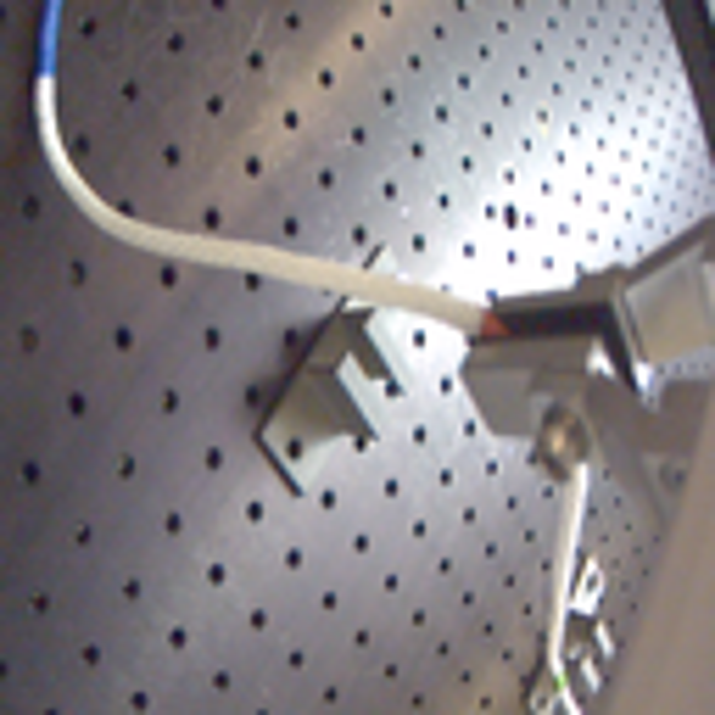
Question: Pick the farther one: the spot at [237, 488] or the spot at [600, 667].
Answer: The spot at [600, 667], it's more distant.

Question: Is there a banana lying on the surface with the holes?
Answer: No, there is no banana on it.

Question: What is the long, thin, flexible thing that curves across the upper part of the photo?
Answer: A cable

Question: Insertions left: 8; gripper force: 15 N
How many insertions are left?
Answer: 8 insertions

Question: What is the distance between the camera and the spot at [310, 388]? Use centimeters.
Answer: The spot at [310, 388] sits about 23.7 cm away.

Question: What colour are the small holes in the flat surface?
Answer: Black

